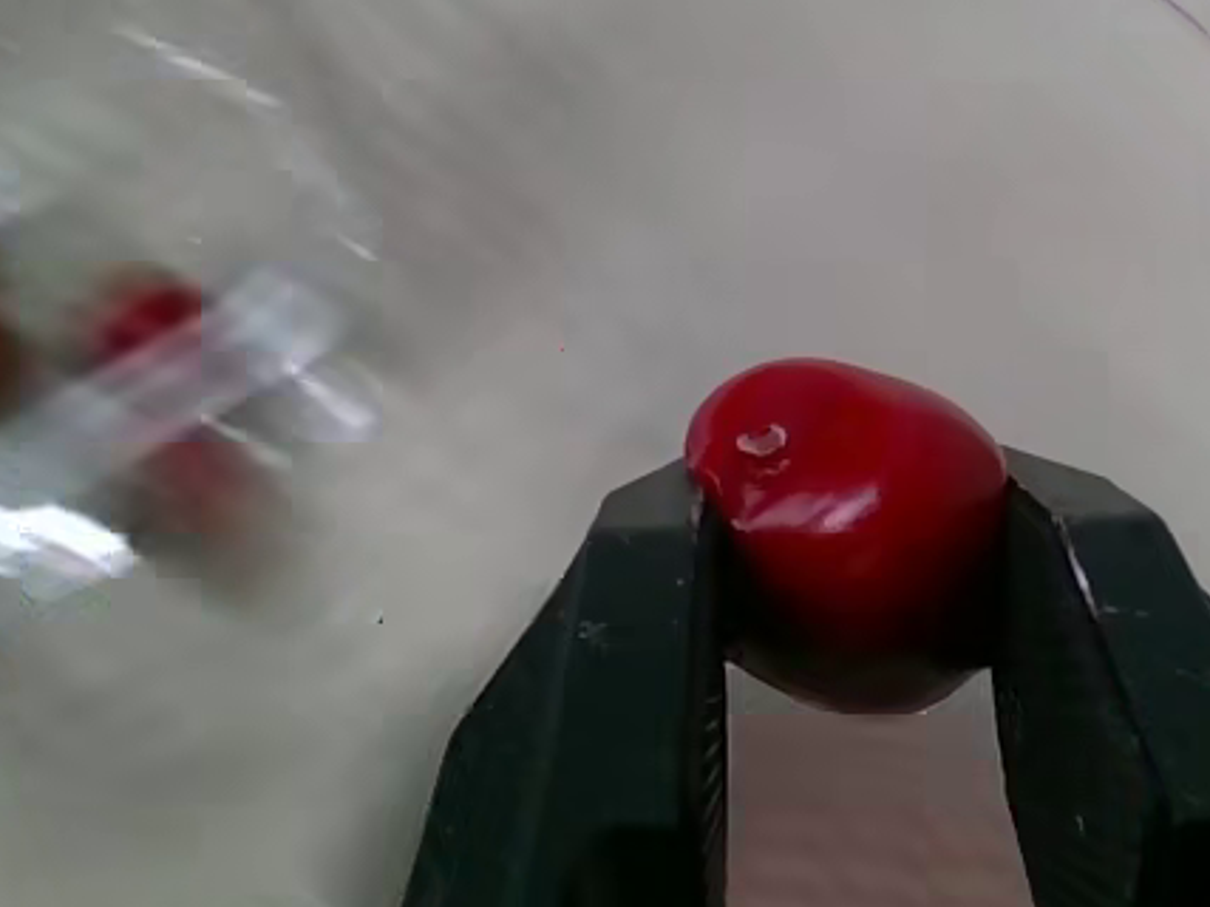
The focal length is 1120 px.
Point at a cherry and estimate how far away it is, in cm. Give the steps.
Location: (854, 483)
Opposite edges: (845, 364), (845, 667)
Size in the image = 667 − 364 = 303 px
True size ≈ 2.4 cm
Distance from the camera = focal length × true size ÷ size in the image = 1120 × 2.4 ÷ 303 = 8.9 cm
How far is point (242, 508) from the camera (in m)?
0.242
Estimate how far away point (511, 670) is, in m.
0.068
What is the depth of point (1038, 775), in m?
0.075
